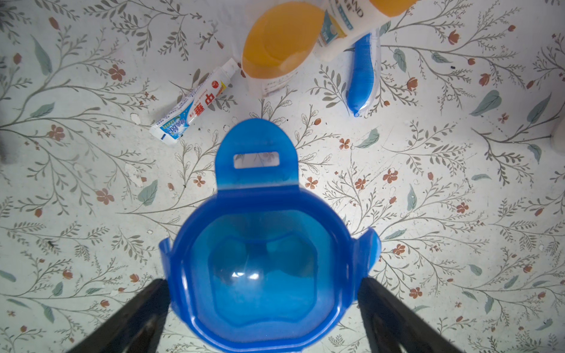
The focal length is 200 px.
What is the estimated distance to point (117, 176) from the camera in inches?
8.30

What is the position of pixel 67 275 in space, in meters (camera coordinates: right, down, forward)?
(-0.272, 0.117, 0.236)

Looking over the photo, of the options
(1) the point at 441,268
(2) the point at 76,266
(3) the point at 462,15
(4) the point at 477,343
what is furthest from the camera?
(4) the point at 477,343

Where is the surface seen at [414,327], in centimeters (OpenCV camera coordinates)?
(4.1, 4.4, 6.6)

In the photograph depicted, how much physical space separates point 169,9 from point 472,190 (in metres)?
0.375

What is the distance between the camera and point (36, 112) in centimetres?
18.7

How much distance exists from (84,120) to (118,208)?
9.5cm

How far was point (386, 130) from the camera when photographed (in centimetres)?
22.7

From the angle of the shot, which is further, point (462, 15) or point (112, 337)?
point (462, 15)

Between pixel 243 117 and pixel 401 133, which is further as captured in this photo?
pixel 401 133

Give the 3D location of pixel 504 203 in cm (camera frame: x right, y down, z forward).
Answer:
(27.1, 3.1, 26.7)

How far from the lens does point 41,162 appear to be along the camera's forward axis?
199 millimetres

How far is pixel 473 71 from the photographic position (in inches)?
8.64

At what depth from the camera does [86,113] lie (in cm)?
19.2

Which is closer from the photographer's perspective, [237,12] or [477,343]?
[237,12]

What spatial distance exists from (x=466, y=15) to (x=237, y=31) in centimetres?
22.0

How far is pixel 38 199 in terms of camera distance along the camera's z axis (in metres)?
0.209

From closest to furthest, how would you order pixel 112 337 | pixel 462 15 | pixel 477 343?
pixel 112 337 → pixel 462 15 → pixel 477 343

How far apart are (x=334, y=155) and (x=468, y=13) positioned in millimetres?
175

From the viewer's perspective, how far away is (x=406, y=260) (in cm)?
27.6

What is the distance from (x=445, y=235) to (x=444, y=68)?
187 mm

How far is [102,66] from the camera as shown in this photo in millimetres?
183

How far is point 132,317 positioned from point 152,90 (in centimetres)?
19.6
